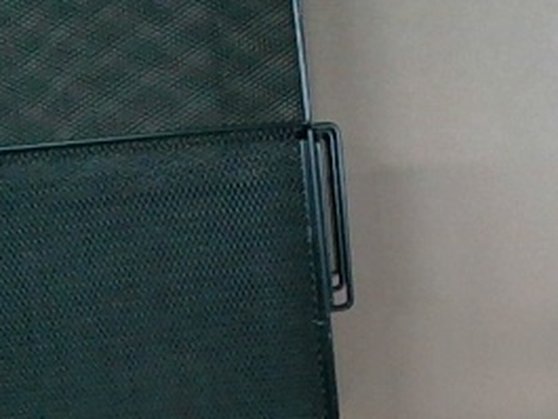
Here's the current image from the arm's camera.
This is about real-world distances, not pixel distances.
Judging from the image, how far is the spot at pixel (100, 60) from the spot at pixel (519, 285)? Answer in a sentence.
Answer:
Measured point to point, the spot at pixel (100, 60) and the spot at pixel (519, 285) are 30.3 cm apart.
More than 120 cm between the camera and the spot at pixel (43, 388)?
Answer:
no
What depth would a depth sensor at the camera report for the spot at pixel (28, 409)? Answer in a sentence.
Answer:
The distance from the camera to the spot at pixel (28, 409) is 53.2 cm.
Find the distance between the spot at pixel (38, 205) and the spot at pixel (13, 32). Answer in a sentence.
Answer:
Measured in 3D, the distance from the spot at pixel (38, 205) to the spot at pixel (13, 32) is 10.6 cm.
